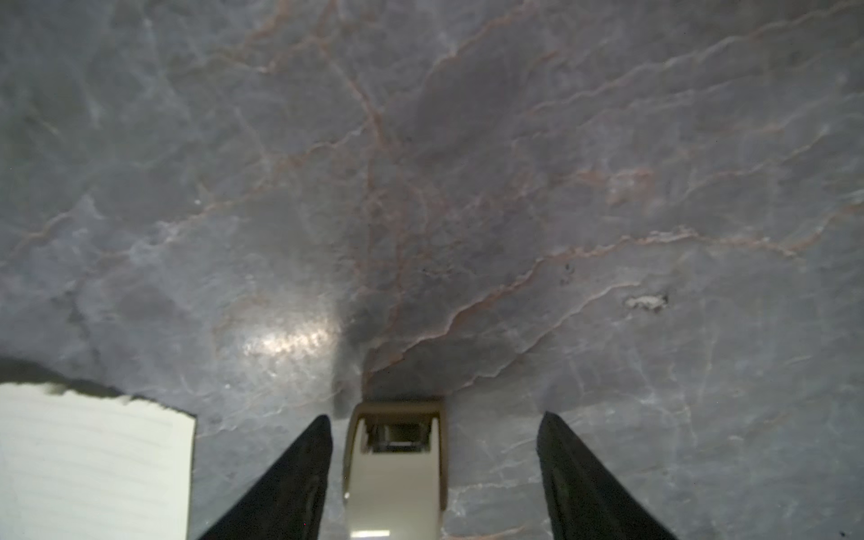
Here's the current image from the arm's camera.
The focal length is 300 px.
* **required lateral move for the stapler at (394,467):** left
